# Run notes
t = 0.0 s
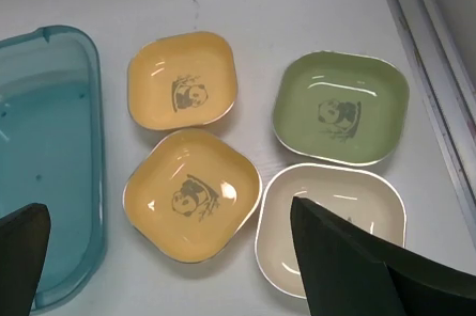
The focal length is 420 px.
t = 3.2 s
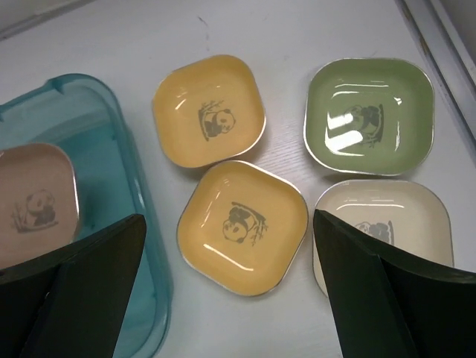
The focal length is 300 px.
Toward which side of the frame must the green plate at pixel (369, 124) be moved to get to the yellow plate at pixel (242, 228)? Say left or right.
Left.
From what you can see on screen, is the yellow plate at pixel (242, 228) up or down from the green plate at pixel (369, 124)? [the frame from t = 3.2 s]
Down.
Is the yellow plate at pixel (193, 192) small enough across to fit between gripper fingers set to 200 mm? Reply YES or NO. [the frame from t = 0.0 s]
YES.
